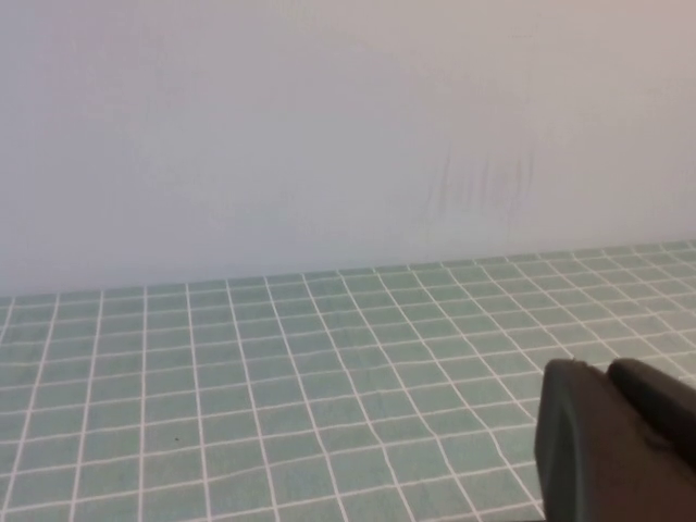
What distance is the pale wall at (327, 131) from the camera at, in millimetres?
736 mm
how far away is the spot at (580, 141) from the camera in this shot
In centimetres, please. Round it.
82 cm
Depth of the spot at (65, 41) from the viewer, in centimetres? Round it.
62 cm
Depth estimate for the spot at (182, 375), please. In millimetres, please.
612 mm
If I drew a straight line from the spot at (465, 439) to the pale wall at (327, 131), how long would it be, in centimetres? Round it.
37 cm
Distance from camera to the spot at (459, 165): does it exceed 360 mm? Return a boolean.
true
